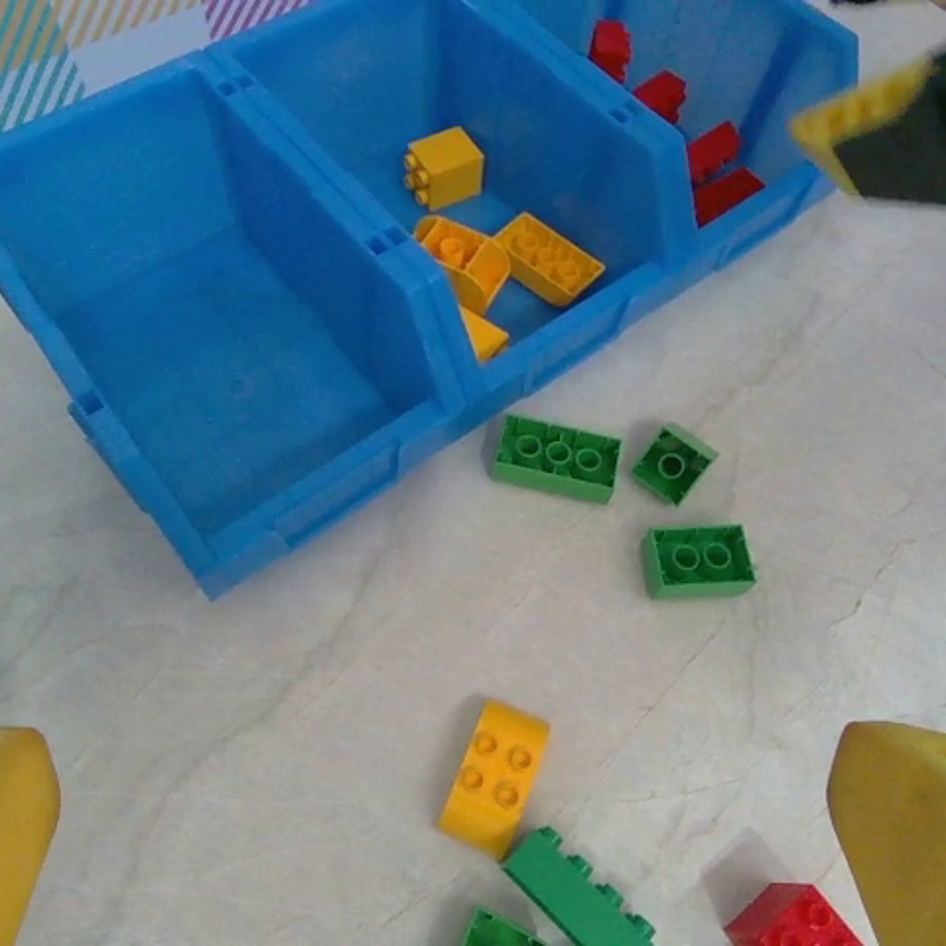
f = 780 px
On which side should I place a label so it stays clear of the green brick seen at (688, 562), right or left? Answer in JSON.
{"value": "left"}
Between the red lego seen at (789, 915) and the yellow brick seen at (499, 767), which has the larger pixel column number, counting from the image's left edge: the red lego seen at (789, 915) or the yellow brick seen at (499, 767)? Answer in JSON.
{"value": "the red lego"}
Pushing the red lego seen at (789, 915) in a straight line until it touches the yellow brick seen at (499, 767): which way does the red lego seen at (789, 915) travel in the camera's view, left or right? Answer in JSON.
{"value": "left"}
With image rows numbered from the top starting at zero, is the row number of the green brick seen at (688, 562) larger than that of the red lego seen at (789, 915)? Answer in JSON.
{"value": "no"}
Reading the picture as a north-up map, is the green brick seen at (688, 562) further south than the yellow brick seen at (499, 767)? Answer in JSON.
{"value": "no"}
